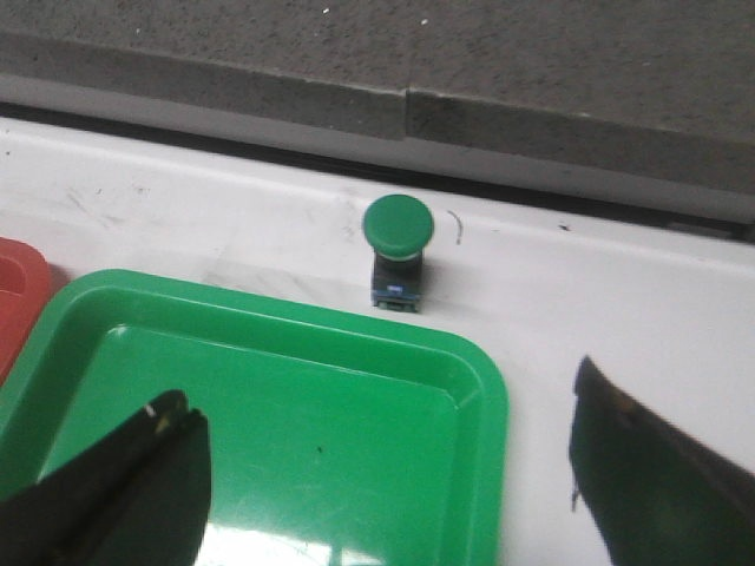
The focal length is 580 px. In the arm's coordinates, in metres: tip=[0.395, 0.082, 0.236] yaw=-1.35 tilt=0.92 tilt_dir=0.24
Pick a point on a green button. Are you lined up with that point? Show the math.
Green button: pixel (396, 224)
Where the gripper would land if lowered vertically: (402, 552)
Offset right in the image ≈ 0.004 m
Offset up in the image ≈ 0.145 m
Image right, in the arm's axes = (cos(yaw), sin(yaw)) = (cos(-1.35), sin(-1.35)) = (0.219, -0.976)
Image up, in the arm's axes = (-sin(yaw), cos(yaw)) = (0.976, 0.219)
Move = offset right × image right + offset up × image up = 0.004 × (0.219, -0.976) + 0.145 × (0.976, 0.219) = (0.142, 0.028) m
Goal = tip + move = (0.395, 0.082) + (0.142, 0.028) = (0.537, 0.110) m
Length of the move = √(0.142² + 0.028²) = 0.145 m
Lined up (within 0.02 m)? 0.145 ≥ 0.02, so no
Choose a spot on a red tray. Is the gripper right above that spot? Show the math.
Red tray: pixel (25, 270)
Where the gripper would land if lowered vertically: (402, 552)
Offset right in the image ≈ -0.215 m
Offset up in the image ≈ 0.150 m
Image right, in the arm's axes = (cos(yaw), sin(yaw)) = (cos(-1.35), sin(-1.35)) = (0.219, -0.976)
Image up, in the arm's axes = (-sin(yaw), cos(yaw)) = (0.976, 0.219)
Move = offset right × image right + offset up × image up = -0.215 × (0.219, -0.976) + 0.150 × (0.976, 0.219) = (0.099, 0.243) m
Goal = tip + move = (0.395, 0.082) + (0.099, 0.243) = (0.494, 0.325) m
Length of the move = √(0.099² + 0.243²) = 0.262 m
Lined up (within 0.02 m)? 0.262 ≥ 0.02, so no
